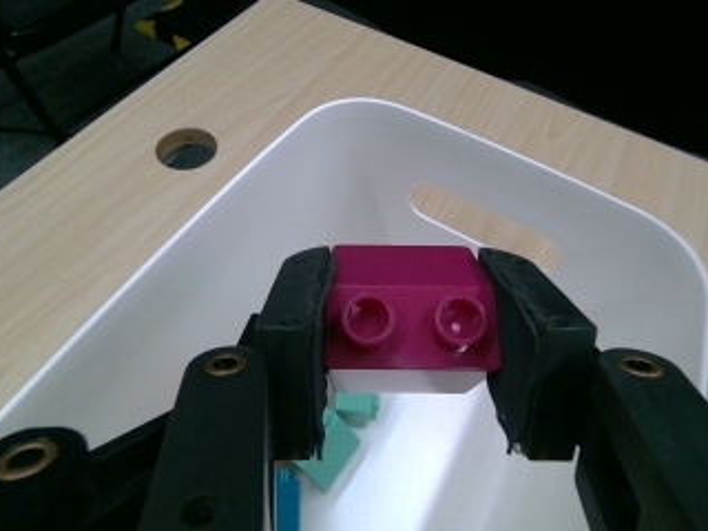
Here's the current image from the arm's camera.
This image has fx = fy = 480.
What's the straight distance from the magenta two-stud brick at 405,317 over to the surface at 414,445 (cm)?
Answer:
Estimated: 21.2 cm.
Depth-wise, how much farther is the surface at 12,189 than the magenta two-stud brick at 405,317 (cm)?
Answer:
27.4 cm more distance.
what depth is the surface at 248,113 at
(Unit: cm)
Answer:
42.7 cm, roughly.
What depth does the camera see the surface at 414,445 at (cm)?
Answer:
It's about 27.8 cm away.
How far are the surface at 149,408 and the surface at 12,189 from each other (cm)?
Answer:
Roughly 26.2 cm.
